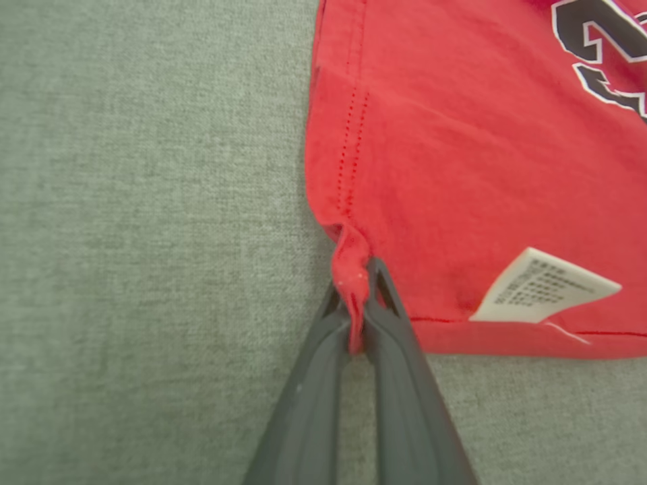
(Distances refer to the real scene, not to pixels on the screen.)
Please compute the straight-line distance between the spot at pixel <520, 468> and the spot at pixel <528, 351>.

approx. 34 mm

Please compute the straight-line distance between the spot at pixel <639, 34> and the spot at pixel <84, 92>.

approx. 263 mm

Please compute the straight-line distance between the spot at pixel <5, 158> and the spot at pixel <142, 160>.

approx. 34 mm

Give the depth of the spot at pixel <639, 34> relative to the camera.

approx. 157 mm

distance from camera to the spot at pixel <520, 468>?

approx. 89 mm

